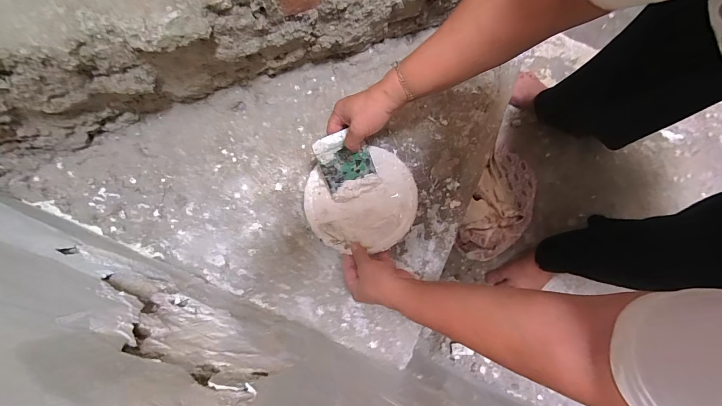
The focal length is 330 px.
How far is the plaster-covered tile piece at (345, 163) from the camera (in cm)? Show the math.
Edge pixels: (332, 133), (358, 196)
Physical size ≈ 10.5 cm
Apparent size = √((358 − 332)² + (196 − 133)²) = 68 px
Depth = focal length × physical size ÷ apparent size = 330 × 10.5 ÷ 68 = 51.0 cm
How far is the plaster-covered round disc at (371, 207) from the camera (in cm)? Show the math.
Edge pixels: (303, 199), (417, 199)
Physical size ≈ 18.3 cm
Apparent size = 417 − 303 = 114 px
Depth = focal length × physical size ÷ apparent size = 330 × 18.3 ÷ 114 = 53.0 cm
